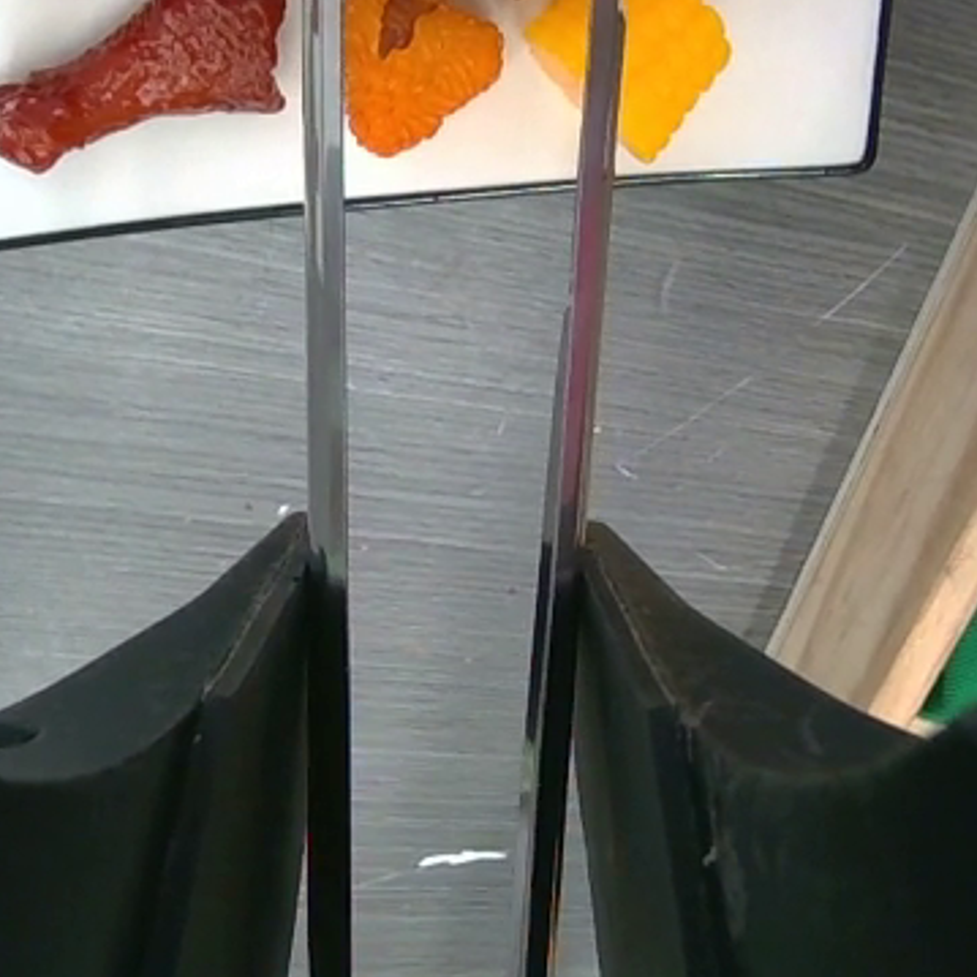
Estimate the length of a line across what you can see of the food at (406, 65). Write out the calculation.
Actual size ≈ 3.0 cm
Opposite edges: (346, 65), (499, 65)
Size in pixels = 499 - 346 = 153 px
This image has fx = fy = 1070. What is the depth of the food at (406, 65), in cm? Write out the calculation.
Depth = focal length * actual size / size in pixels = 1070 * 3.0 / 153 = 21.0 cm
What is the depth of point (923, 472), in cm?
28.4
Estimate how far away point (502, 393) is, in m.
0.283
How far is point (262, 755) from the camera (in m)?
0.097
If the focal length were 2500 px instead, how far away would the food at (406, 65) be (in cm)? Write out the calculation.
Depth = focal length * actual size / size in pixels = 2500 * 3.0 / 153 = 49.0 cm
